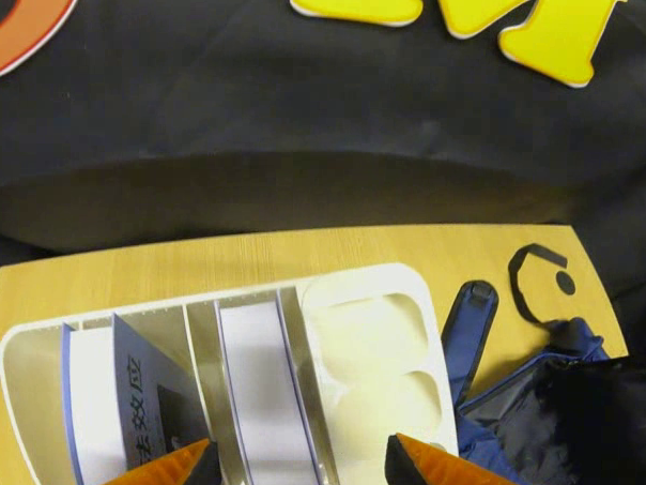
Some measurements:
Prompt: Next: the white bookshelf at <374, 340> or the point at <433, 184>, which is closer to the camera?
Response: The white bookshelf at <374, 340>.

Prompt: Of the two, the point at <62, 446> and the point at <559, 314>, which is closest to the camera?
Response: The point at <62, 446>.

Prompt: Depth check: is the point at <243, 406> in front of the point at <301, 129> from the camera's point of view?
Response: Yes.

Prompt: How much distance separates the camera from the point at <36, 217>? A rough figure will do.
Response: Roughly 33 cm.

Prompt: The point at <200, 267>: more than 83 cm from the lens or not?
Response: No.

